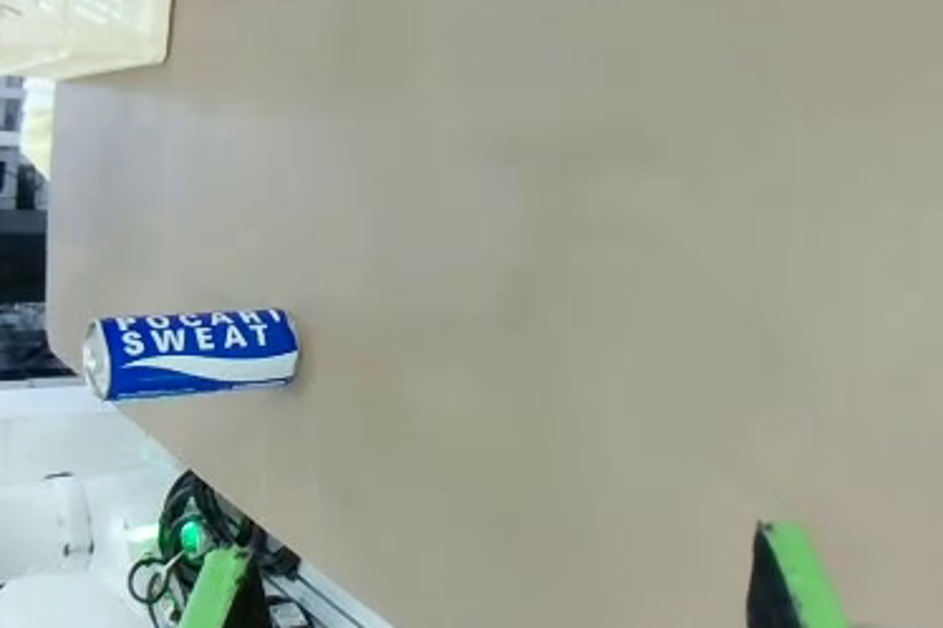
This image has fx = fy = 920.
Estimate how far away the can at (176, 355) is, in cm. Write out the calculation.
Real size ≈ 12.5 cm
Edges: (83, 360), (295, 349)
Size in the image = √((295 - 83)² + (360 - 349)²) = 212 px
Distance = focal length × real size / size in the image = 920 × 12.5 / 212 = 54.2 cm
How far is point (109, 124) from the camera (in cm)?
90.9
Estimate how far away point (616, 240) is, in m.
0.356
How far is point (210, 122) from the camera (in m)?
0.679
